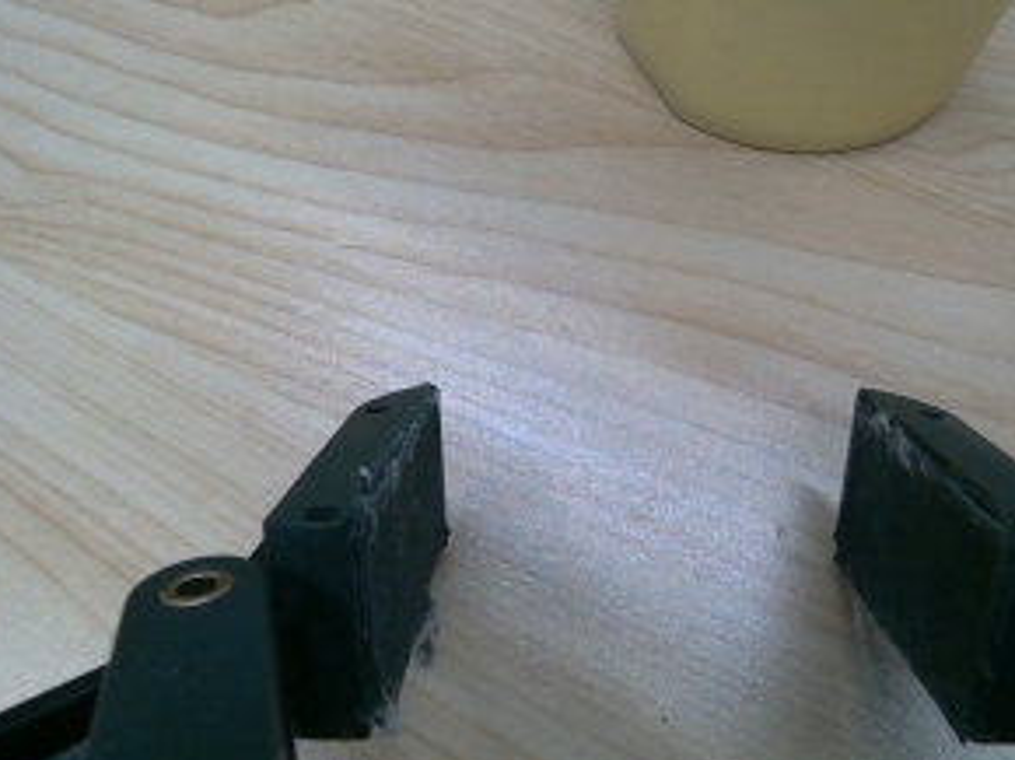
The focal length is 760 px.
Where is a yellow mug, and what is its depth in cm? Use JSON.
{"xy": [792, 75], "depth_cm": 12.9}
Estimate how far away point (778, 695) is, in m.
0.097
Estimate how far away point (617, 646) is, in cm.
10.0
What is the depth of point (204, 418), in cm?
11.7
